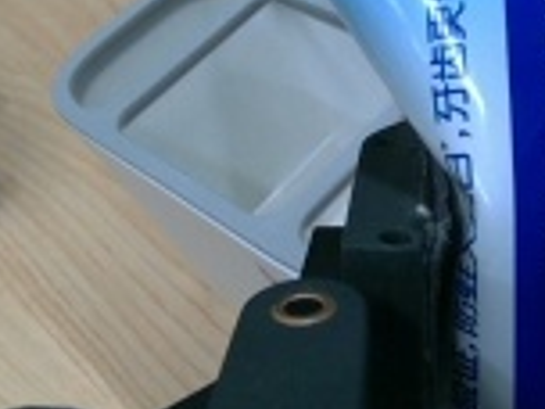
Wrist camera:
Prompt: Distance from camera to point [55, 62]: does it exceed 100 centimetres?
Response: No.

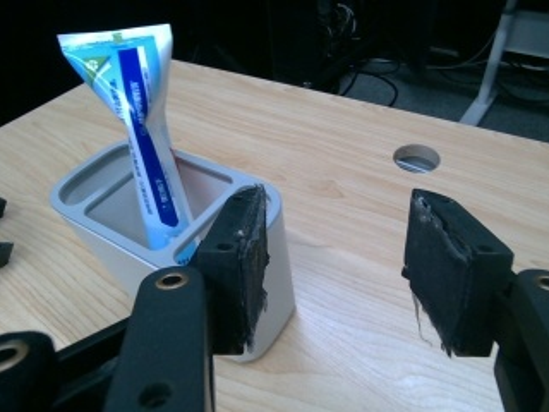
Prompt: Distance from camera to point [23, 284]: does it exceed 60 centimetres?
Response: No.

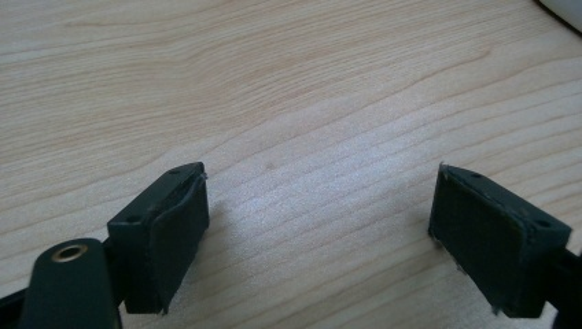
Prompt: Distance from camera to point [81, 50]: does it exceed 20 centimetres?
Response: No.

